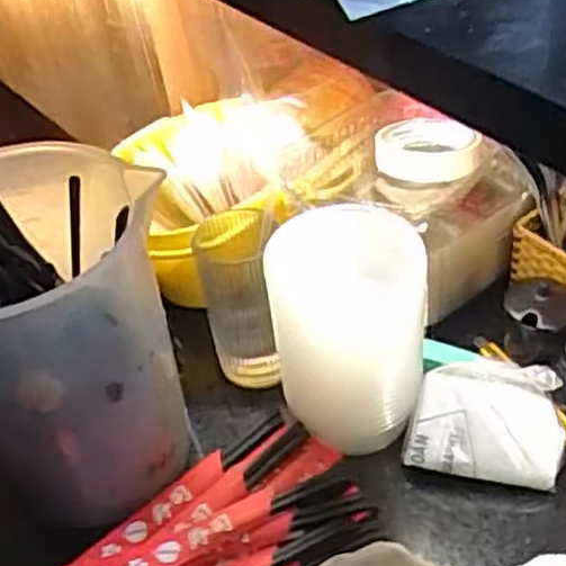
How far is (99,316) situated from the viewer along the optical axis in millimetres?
520

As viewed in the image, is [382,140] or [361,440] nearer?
[361,440]

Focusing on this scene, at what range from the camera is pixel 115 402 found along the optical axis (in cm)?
56.2

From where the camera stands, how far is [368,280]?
0.598m

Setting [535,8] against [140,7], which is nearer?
[535,8]

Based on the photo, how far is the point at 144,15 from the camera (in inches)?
31.11

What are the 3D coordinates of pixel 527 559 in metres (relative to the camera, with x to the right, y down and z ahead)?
(0.170, 0.193, 0.577)

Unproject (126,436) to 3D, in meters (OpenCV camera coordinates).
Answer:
(-0.106, 0.104, 0.590)

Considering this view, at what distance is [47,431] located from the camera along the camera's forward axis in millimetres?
565

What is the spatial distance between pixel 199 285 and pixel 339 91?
216 millimetres

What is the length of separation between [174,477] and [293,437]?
0.313ft

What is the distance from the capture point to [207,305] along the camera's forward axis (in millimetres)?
787

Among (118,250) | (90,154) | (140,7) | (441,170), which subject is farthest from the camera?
(140,7)

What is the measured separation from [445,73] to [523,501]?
0.351 metres

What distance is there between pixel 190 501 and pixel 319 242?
0.713 feet

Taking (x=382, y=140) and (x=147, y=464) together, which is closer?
(x=147, y=464)

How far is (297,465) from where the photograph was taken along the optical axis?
650 mm

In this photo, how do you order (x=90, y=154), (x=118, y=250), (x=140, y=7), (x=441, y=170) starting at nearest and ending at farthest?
(x=118, y=250)
(x=90, y=154)
(x=441, y=170)
(x=140, y=7)

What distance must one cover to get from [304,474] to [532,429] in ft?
0.574

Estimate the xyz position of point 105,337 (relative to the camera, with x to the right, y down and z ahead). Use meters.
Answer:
(-0.108, 0.033, 0.531)

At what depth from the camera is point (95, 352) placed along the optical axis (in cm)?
53.0

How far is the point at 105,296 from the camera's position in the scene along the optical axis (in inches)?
20.41

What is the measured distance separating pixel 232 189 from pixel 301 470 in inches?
10.41
